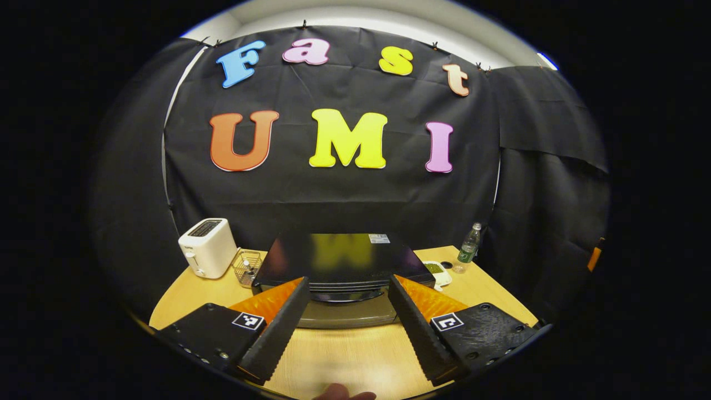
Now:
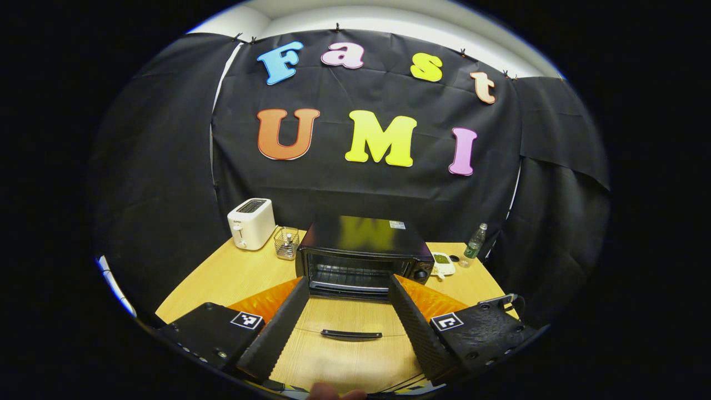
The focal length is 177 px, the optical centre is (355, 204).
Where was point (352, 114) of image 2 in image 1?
[315, 114]
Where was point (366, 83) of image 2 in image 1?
[330, 80]
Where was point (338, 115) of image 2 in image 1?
[300, 116]
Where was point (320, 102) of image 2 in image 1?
[279, 103]
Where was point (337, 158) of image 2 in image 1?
[300, 164]
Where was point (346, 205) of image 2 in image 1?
[314, 218]
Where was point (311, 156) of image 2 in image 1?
[271, 165]
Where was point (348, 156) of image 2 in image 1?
[312, 162]
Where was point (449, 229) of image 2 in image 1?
[431, 233]
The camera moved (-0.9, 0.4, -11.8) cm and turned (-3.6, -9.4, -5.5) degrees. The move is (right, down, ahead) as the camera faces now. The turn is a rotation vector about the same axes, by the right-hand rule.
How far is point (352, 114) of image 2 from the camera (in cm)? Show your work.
Same point in image 1: (315, 114)
Lens distortion: too large to triangulate
Estimated depth ≈ 75.9 cm
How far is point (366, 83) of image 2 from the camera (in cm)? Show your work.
Same point in image 1: (330, 80)
Lens distortion: too large to triangulate
Estimated depth ≈ 69.8 cm
